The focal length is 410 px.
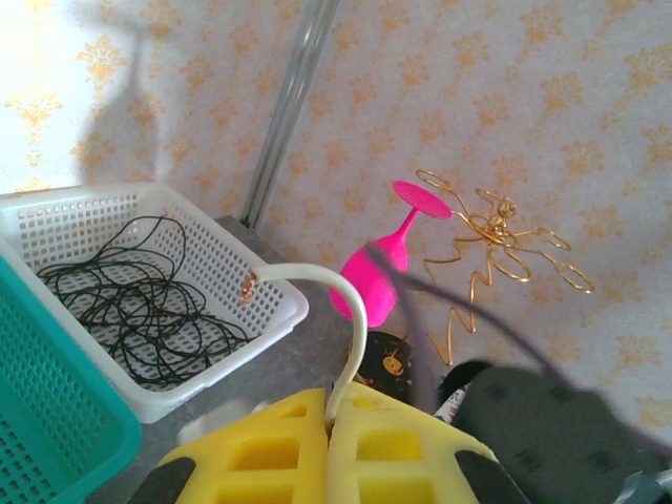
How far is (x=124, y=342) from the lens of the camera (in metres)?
0.51

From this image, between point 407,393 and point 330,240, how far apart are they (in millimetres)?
336

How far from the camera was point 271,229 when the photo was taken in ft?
3.00

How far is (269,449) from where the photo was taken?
0.239ft

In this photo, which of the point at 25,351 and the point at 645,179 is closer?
the point at 25,351

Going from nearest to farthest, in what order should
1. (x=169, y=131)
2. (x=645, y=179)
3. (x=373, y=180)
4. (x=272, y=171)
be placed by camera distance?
(x=645, y=179), (x=169, y=131), (x=373, y=180), (x=272, y=171)

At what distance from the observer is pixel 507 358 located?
0.68 metres

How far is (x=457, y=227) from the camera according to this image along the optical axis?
0.68m

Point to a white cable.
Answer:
(357, 316)

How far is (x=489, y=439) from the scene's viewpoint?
5.40 inches

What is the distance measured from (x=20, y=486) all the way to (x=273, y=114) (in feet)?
2.17

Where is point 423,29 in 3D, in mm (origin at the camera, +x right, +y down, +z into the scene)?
(143, -344, 632)

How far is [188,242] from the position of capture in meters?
0.65

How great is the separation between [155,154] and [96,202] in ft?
0.39

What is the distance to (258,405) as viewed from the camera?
52.8 cm

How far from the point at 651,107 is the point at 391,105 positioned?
1.165 ft

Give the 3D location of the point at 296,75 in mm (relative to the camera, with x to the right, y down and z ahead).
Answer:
(-63, -325, 751)

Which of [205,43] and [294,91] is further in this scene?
[294,91]
